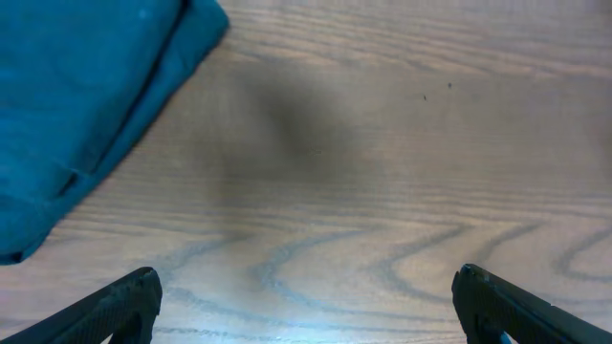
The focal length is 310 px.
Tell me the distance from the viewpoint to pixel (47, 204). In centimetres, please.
22.8 centimetres

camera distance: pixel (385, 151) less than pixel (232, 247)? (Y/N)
N

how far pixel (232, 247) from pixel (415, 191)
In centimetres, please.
18.8 centimetres

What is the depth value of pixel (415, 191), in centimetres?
31.8 centimetres

